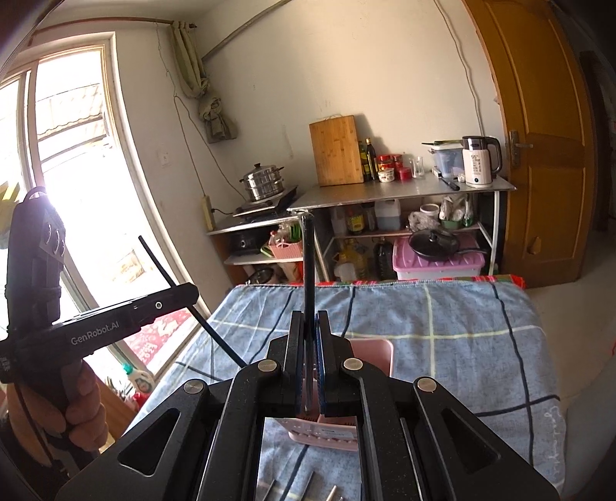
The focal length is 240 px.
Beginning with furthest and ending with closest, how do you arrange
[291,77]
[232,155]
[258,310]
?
[232,155] > [291,77] > [258,310]

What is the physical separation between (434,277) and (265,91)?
161.0 cm

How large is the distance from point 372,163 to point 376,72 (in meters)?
0.62

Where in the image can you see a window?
(69, 154)

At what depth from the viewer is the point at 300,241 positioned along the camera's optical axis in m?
1.36

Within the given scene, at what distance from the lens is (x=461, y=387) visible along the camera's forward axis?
0.26m

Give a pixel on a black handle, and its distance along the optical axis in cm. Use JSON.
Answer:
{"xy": [308, 262], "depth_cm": 11.0}

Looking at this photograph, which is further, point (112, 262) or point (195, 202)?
point (112, 262)

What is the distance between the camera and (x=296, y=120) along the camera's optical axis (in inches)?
55.53

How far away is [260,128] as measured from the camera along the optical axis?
1.51m

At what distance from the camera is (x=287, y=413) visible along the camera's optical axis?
0.213ft

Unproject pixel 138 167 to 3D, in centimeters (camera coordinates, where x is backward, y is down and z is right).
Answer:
(-106.3, -53.9, -99.3)

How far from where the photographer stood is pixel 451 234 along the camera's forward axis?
3.834 feet

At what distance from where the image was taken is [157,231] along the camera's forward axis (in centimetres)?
126.0

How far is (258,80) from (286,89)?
0.23 meters

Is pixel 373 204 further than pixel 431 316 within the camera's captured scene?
Yes

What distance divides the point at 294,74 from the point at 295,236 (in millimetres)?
1107

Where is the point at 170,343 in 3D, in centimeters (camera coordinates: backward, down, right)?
(-144.8, 61.7, -99.3)

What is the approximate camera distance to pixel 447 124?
108.2 centimetres
